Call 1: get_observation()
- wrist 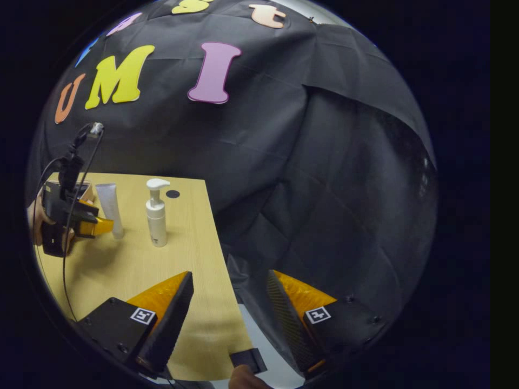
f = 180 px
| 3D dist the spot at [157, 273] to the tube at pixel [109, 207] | 8.3in. |
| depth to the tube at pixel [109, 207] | 11.5in. |
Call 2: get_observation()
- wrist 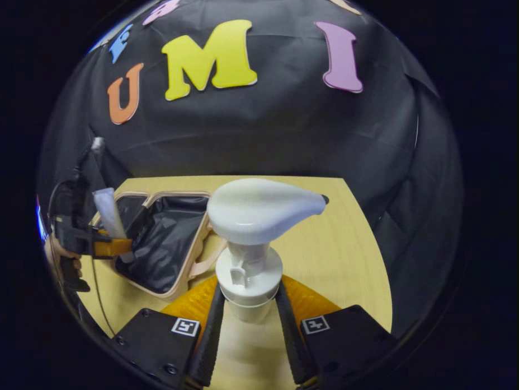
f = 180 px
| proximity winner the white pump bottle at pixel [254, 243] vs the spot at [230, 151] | The white pump bottle at pixel [254, 243]. |
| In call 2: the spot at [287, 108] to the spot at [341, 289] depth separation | 9.9in. |
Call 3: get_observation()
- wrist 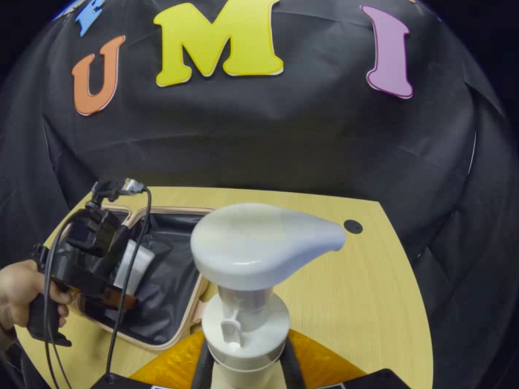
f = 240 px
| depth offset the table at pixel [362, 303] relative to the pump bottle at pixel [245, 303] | 11.6in. |
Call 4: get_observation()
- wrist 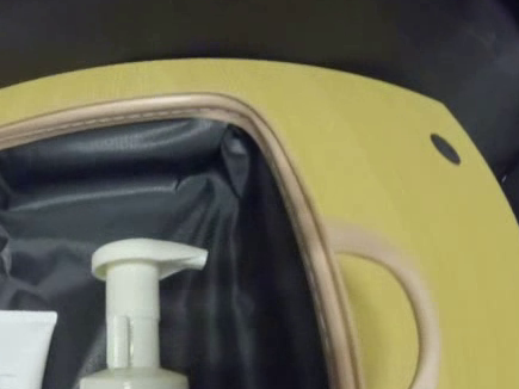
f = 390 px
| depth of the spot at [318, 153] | 16.0in. |
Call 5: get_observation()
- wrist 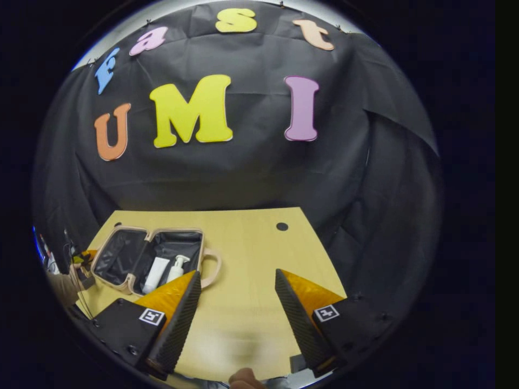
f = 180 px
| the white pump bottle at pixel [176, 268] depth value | 18.2in. |
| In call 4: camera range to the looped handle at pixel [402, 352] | 10.7in. |
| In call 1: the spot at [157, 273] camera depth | 12.7in. |
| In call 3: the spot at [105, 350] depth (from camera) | 10.6in. |
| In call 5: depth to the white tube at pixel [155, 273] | 17.4in. |
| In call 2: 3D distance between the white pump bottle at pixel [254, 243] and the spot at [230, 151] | 25.6in. |
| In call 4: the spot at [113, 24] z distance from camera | 18.4in. |
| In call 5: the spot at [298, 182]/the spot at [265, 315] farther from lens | The spot at [298, 182]. |
